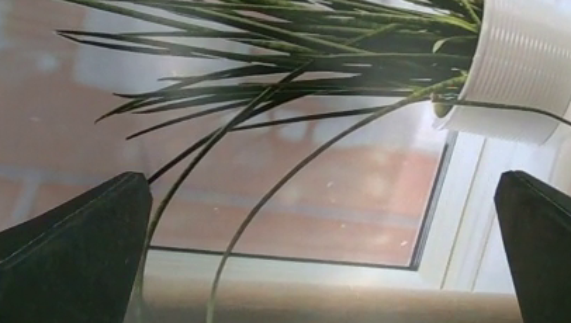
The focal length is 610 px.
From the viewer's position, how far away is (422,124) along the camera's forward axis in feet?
0.59

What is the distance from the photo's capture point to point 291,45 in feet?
0.52

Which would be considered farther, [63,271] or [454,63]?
[454,63]

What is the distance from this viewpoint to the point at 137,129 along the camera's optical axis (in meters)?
0.15

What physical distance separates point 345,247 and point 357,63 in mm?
55

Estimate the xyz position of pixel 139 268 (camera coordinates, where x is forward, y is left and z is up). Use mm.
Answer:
(163, 37, -27)

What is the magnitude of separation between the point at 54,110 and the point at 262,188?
0.06 m

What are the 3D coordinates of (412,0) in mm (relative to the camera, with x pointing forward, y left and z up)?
(168, -37, 46)

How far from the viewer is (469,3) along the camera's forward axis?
174 millimetres

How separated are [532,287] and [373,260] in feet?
0.23

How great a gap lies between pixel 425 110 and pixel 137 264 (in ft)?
0.30

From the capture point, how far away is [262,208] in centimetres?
17.0

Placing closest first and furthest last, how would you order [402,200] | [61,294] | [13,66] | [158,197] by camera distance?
[61,294], [13,66], [158,197], [402,200]

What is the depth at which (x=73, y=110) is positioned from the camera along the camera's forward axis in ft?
0.48

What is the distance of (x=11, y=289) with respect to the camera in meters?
0.09

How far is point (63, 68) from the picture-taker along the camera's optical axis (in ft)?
0.47

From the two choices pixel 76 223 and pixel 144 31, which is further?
pixel 144 31

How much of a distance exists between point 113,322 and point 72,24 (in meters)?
0.07

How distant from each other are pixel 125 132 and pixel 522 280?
3.89 inches

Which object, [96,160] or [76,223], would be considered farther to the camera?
[96,160]

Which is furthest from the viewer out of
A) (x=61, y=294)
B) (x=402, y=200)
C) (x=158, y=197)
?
(x=402, y=200)

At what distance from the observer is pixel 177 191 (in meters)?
0.16

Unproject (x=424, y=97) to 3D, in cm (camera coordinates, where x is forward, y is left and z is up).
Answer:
(17.8, -4.2, 1.9)
